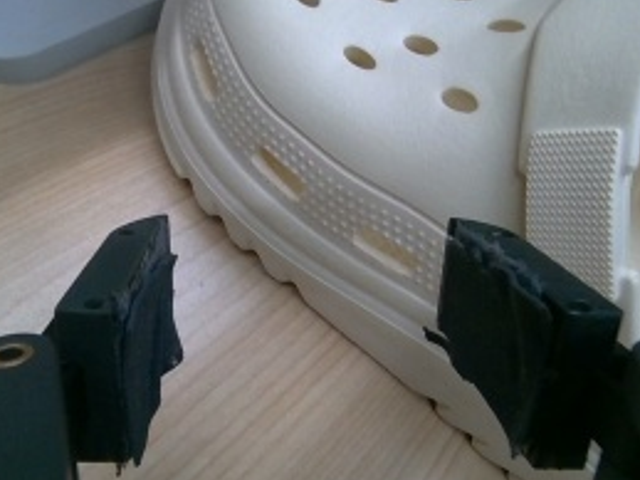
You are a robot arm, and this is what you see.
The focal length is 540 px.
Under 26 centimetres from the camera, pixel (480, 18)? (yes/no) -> yes
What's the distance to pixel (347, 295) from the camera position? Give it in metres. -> Depth: 0.16 metres.
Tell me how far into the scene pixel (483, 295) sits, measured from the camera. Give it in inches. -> Somewhere near 4 inches.
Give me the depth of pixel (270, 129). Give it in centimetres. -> Close to 15 centimetres.
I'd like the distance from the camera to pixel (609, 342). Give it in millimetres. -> Depth: 75 millimetres.
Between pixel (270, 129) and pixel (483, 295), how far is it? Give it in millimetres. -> About 78 millimetres, straight-line.
